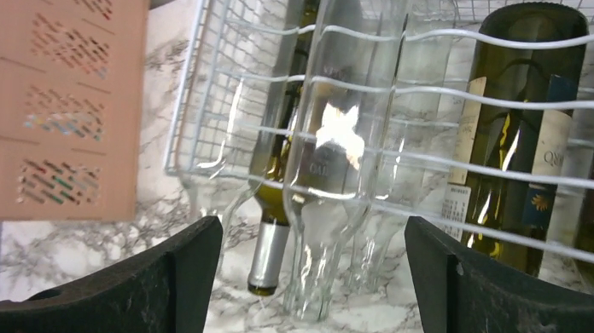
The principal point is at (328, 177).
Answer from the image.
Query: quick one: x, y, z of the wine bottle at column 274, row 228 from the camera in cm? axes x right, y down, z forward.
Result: [-5.0, 4.7, 34.2]
